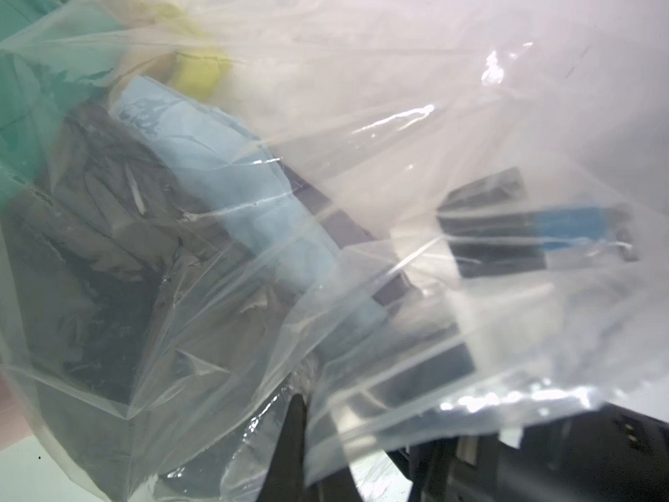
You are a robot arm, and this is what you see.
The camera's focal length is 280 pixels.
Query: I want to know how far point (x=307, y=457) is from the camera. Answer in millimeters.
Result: 69 millimeters
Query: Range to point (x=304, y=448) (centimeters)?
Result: 7.2 centimeters
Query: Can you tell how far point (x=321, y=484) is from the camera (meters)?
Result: 0.061 meters
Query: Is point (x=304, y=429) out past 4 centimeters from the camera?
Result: yes
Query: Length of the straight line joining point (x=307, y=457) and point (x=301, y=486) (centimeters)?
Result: 0.8 centimeters
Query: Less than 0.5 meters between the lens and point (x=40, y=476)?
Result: yes
